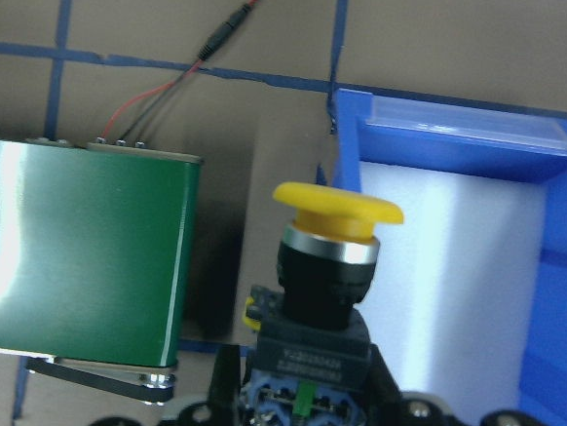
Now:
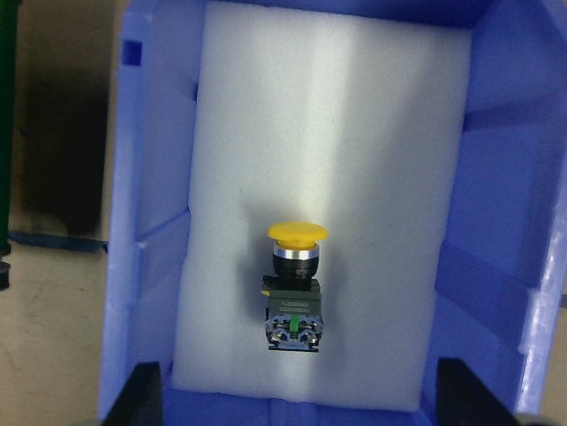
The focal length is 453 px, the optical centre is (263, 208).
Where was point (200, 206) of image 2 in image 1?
hidden
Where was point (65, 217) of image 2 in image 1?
[202, 325]
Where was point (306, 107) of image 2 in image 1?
[418, 243]
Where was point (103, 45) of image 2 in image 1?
[242, 182]
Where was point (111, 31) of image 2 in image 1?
[249, 171]
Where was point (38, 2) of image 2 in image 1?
[188, 145]
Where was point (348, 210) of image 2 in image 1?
[451, 325]
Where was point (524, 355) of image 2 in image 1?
out of view
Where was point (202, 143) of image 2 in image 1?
hidden
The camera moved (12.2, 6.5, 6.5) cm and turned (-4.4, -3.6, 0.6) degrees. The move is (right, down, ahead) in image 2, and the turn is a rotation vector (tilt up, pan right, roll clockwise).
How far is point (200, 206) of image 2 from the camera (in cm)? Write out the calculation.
Same point in image 1: hidden, so can't triangulate
Estimated depth ≈ 30.6 cm
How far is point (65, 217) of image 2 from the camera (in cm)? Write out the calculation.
Same point in image 1: (202, 325)
Lens distortion: small
Without the rotation = (202, 325) rotated by (4.4, 3.6, -0.6) degrees = (233, 288)
Shift in x = 233 − 65 = 168 px
Pixels from centre = 233 − 263 = -30 px
Depth = (focal length × move right − pixels from centre × move ahead) / shift = (453 × 12.2 − (-30) × 6.5) / 168 = (5526.6 − (-195)) / 168 = 5721.6 / 168 = 34.1 cm
